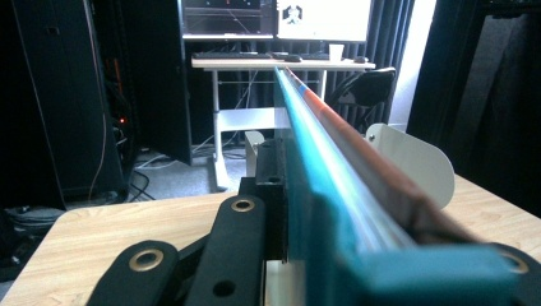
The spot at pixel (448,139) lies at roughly 1.44 m from the camera.
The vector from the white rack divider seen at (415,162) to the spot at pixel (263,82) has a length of 1.84 m.
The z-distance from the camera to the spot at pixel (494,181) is 1.30 m.
